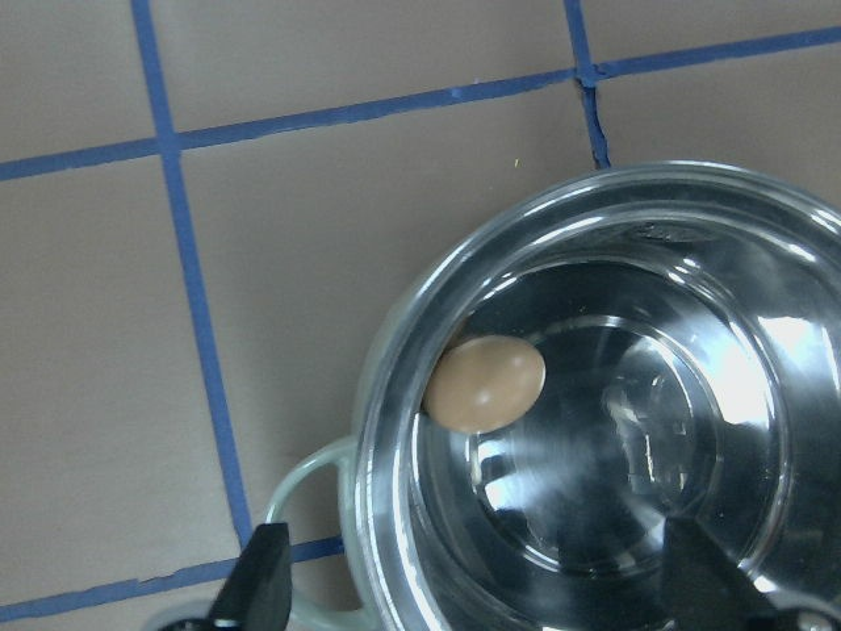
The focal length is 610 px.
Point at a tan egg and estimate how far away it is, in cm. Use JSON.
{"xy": [486, 381], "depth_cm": 27.2}
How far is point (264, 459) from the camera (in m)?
0.34
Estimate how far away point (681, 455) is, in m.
0.32
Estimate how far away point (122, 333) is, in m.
0.34
